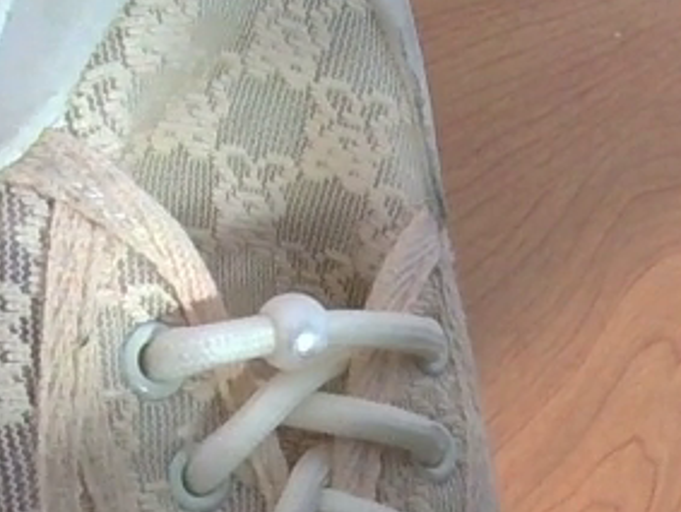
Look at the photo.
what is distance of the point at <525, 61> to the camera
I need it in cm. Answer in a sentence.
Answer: The distance from the camera to the point at <525, 61> is 27.6 cm.
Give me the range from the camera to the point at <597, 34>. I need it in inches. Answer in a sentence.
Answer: Along the camera's viewing axis, the point at <597, 34> is 12.3 in out.
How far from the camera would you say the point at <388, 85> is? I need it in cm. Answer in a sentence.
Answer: From the lens, the point at <388, 85> is about 14.7 cm away.
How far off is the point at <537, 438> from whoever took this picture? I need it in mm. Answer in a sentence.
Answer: Looking through the camera, the point at <537, 438> is about 244 mm away.
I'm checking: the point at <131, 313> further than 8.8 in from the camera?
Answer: nope
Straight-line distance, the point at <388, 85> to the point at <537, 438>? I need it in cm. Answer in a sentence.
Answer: The vector from the point at <388, 85> to the point at <537, 438> has a length of 13.0 cm.
